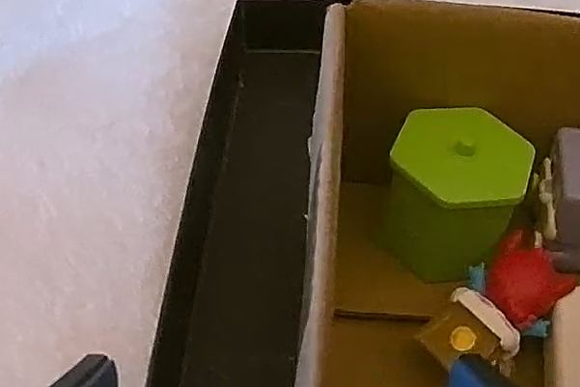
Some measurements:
Query: Hey, quick question: would the green hexagonal container located at (451, 203) be too wide for the gripper if the fingers open to 4.6 inches? (yes/no)
Result: No.
Query: The small brown toy located at (464, 335) won't move. To reach it, does the green hexagonal container located at (451, 203) go up or down in the image?
Result: down
Query: Holding the camera still, in which sideways direction must the small brown toy located at (464, 335) be moved to be centred in the image?
Result: left
Query: Please say which way the green hexagonal container located at (451, 203) must be moved horizontally for it to be centred in this photo.
Result: left
